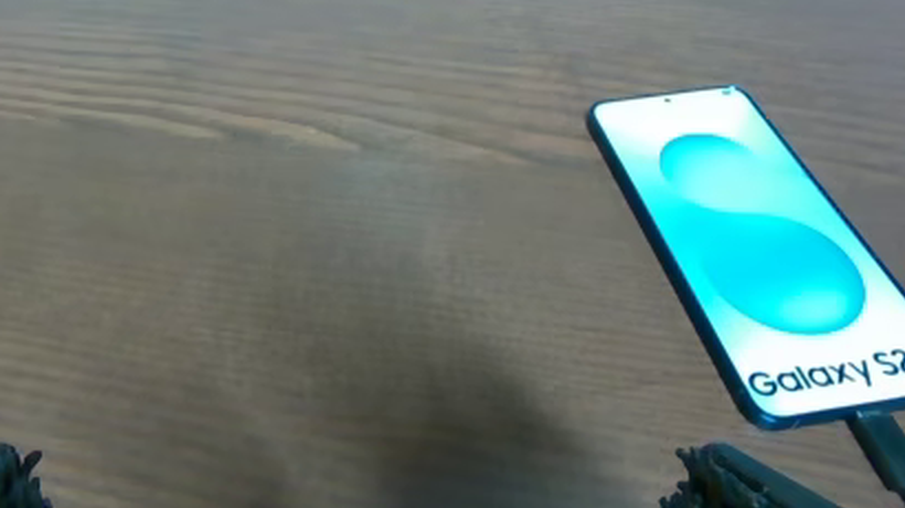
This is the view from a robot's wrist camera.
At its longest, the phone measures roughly 15.6 cm.
